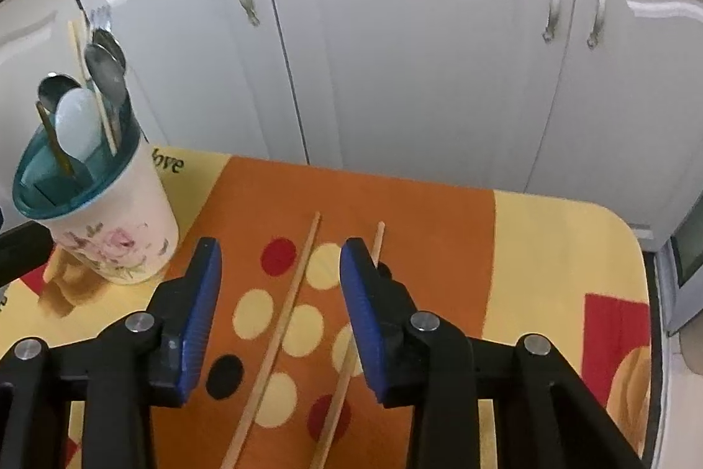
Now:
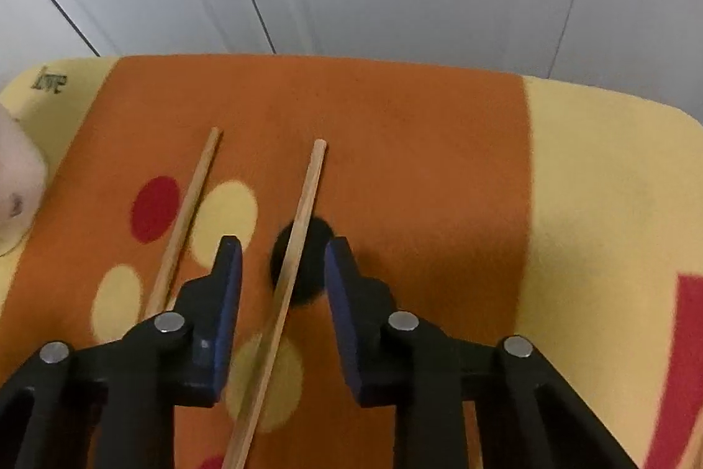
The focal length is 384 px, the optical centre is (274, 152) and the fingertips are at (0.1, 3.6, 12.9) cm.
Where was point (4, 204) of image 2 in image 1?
[158, 244]
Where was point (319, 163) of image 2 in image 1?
[381, 237]
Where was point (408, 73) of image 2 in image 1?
[429, 191]
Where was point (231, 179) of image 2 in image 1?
[329, 243]
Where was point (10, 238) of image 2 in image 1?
[150, 271]
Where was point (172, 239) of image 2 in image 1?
[295, 276]
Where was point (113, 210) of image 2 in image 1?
[245, 257]
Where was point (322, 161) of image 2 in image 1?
[382, 236]
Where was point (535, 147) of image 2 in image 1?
[496, 232]
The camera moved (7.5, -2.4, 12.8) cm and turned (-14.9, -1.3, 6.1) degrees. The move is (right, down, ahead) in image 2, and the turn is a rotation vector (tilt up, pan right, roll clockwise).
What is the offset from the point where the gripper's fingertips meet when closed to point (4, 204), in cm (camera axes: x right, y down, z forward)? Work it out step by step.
In image 1: (158, 244)
Lens distortion: too large to triangulate
Depth ≈ 18.4 cm
Right of the camera ≈ -16.0 cm
Down from the camera ≈ 3.1 cm
From the fingertips = (right, down, depth) - fingertips = (-16.0, 3.1, 18.4) - (0.1, 3.6, 12.9) = (-16.1, -0.5, 5.5) cm
Between the fingers? no
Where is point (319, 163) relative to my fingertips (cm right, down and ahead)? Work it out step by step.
In image 1: (381, 237)
Lens distortion: too large to triangulate
Depth ≈ 16.5 cm
Right of the camera = (x - centre x) · depth / focal length = (319 - 274) · 16.5 / 384 = 1.9 cm
Down from the camera = (y - centre y) · depth / focal length = (163 - 152) · 16.5 / 384 = 0.5 cm
From the fingertips = (right, down, depth) - fingertips = (1.9, 0.5, 16.5) - (0.1, 3.6, 12.9) = (1.8, -3.1, 3.6) cm
Between the fingers? no
